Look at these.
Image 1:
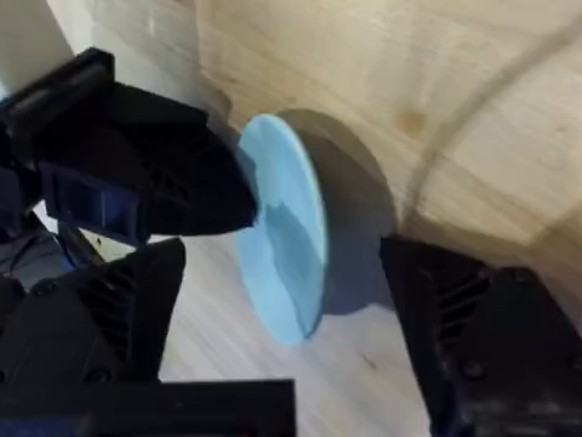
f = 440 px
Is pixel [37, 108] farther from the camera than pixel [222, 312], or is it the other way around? Pixel [222, 312] is the farther one.
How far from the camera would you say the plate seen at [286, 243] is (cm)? About 22.3 cm from the camera.
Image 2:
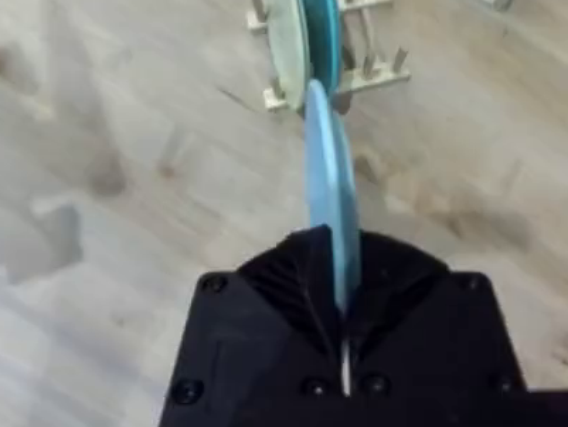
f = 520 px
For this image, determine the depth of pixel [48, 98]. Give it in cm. 46.3 cm.
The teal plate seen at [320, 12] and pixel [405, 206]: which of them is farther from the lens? The more distant is pixel [405, 206].
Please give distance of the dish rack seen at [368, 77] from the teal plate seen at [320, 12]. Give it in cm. The distance is about 9.8 cm.
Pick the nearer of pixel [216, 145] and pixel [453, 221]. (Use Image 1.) Should be pixel [453, 221].
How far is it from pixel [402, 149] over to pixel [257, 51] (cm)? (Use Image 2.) approx 15.3 cm
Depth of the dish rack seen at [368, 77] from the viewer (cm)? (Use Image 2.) The dish rack seen at [368, 77] sits about 43.3 cm away.
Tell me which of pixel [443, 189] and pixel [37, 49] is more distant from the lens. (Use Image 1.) I think pixel [37, 49].
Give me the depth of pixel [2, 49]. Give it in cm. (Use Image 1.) 19.3 cm.
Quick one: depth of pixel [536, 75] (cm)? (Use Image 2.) Approximately 43.9 cm.
